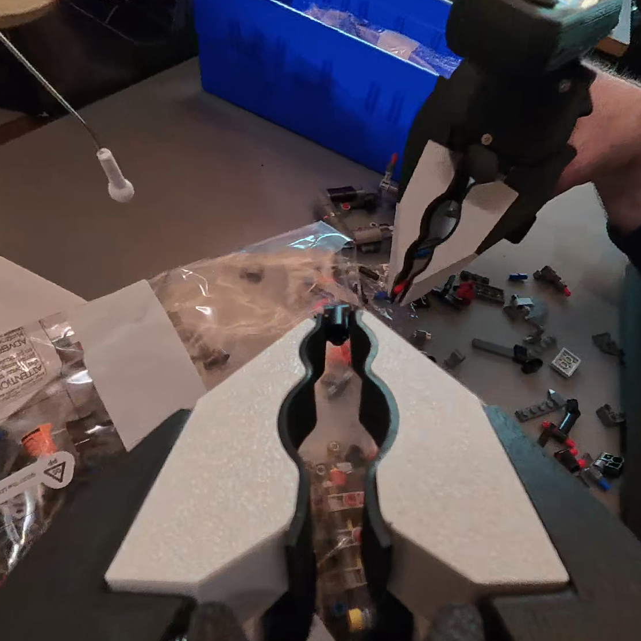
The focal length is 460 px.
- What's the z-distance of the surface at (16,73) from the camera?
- 394 mm.
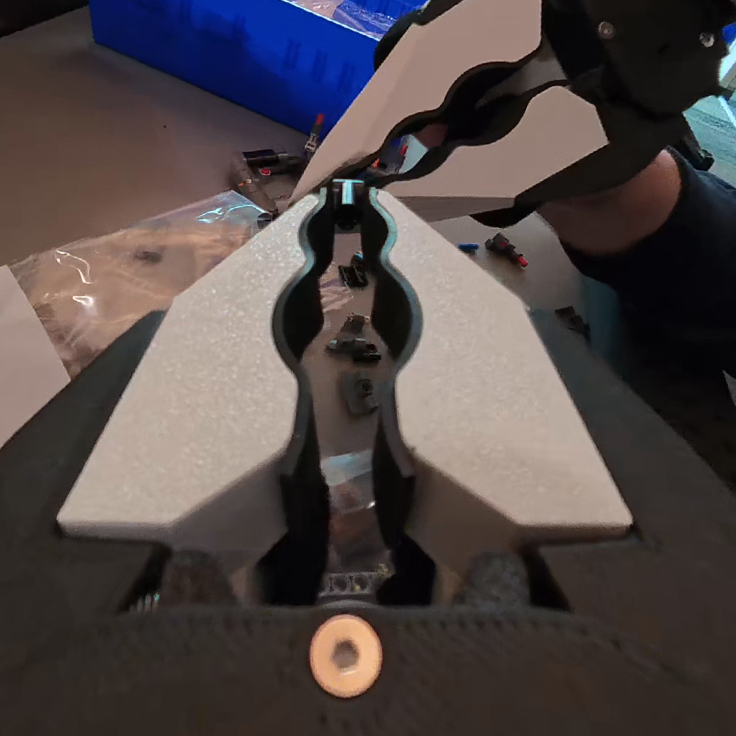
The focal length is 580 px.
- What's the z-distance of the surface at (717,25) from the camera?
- 179 mm.
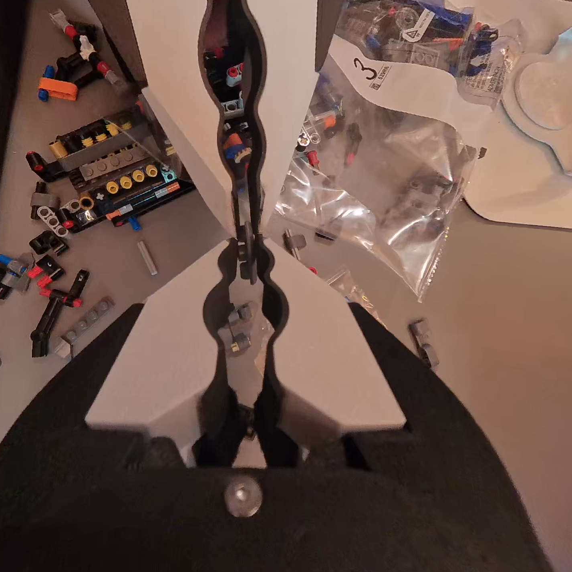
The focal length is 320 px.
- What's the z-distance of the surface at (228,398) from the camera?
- 199 mm.
